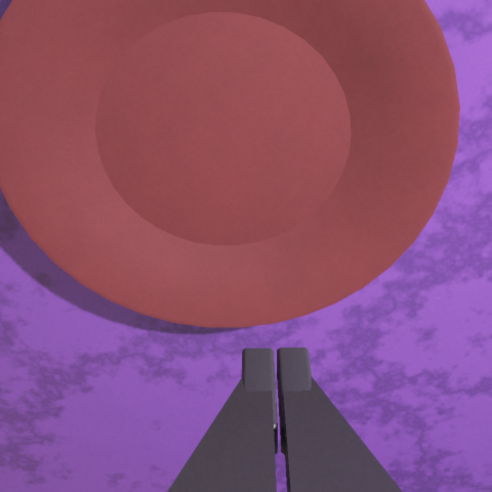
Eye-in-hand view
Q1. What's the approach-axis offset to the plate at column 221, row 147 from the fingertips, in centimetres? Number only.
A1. 18

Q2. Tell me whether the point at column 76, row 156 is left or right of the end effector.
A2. left

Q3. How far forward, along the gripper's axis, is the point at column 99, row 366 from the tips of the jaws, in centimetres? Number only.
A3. 21

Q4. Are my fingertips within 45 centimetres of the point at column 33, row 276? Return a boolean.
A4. true

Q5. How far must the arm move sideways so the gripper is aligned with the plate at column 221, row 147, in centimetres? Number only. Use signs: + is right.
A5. -2

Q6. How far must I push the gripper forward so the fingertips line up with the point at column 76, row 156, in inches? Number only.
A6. 7

